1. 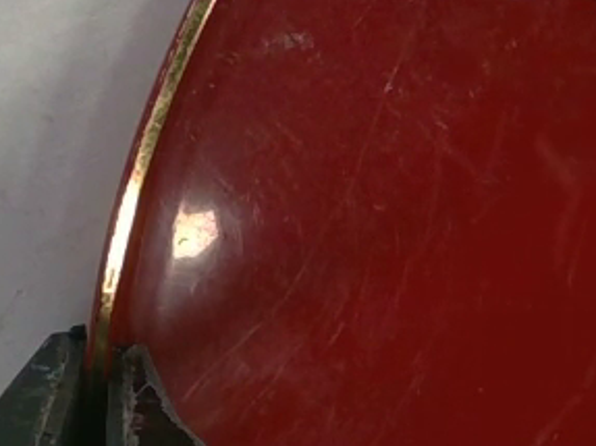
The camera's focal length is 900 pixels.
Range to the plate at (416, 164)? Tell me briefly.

160 mm.

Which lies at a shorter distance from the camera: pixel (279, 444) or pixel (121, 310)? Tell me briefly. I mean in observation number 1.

pixel (121, 310)

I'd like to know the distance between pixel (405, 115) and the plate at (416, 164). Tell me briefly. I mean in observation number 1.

Around 9 mm, point to point.

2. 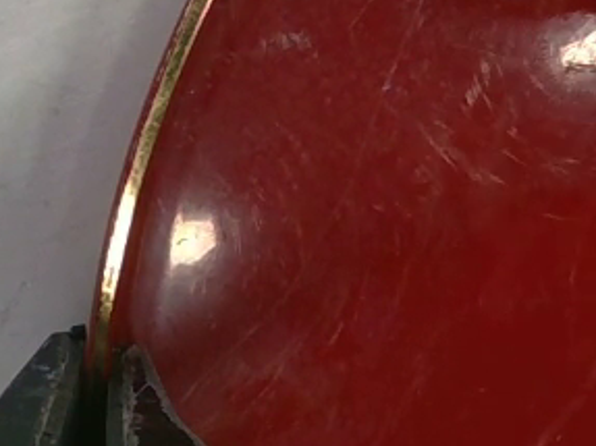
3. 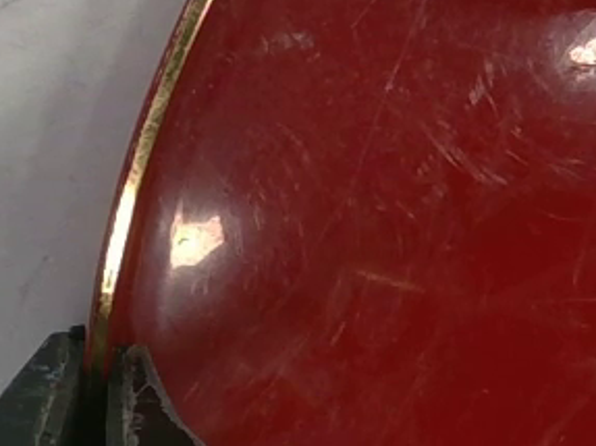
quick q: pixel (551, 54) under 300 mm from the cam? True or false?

True.

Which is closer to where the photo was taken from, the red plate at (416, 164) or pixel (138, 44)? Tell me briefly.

pixel (138, 44)

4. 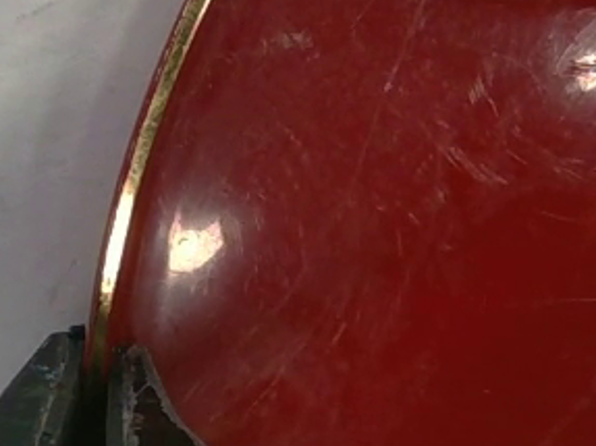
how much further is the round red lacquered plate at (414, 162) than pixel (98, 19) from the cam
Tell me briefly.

Something like 29 mm.

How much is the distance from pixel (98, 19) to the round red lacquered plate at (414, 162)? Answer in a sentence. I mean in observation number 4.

They're about 61 mm apart.

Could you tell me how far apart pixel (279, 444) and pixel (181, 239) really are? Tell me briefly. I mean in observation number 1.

roughly 44 mm

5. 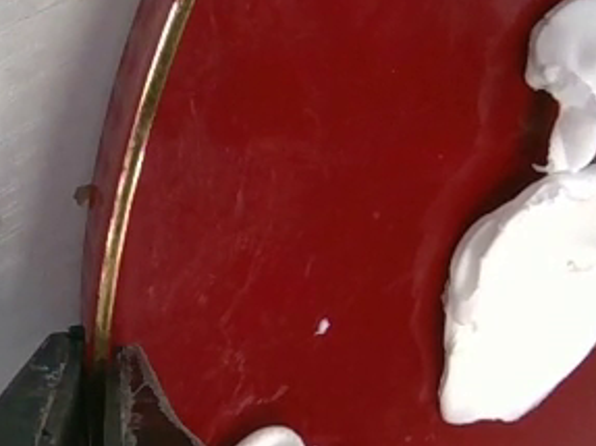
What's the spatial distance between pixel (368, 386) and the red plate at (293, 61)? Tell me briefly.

Approximately 75 mm.

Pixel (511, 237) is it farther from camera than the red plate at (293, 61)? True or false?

True.

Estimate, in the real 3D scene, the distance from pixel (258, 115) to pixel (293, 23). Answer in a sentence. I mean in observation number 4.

My estimate is 16 mm.

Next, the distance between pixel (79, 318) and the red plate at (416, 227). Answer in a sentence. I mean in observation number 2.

They're about 61 mm apart.

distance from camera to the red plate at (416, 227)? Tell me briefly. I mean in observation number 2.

Looks like 164 mm.

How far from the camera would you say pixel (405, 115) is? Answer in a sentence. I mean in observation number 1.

Its depth is about 157 mm.

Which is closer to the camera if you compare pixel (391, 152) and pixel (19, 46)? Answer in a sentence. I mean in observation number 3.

Pixel (19, 46) is closest.

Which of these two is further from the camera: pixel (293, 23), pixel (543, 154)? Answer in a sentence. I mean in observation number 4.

Pixel (543, 154) is more distant.

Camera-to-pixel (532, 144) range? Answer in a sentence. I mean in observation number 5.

The camera is 196 mm from pixel (532, 144).

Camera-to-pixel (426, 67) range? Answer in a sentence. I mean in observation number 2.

It's roughly 157 mm from the lens.

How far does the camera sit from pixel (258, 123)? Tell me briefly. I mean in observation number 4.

Somewhere near 152 mm.

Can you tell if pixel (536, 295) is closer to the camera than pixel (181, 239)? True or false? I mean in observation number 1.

False.

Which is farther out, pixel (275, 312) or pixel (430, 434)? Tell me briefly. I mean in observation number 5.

Pixel (430, 434), I'd say.

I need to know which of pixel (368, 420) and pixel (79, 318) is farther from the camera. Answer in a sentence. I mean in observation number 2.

It's pixel (368, 420).

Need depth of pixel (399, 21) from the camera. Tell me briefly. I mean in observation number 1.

Looks like 152 mm.

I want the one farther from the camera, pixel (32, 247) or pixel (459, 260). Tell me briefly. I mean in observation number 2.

Probably pixel (459, 260).

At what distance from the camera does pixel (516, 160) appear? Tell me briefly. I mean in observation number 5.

Around 195 mm.

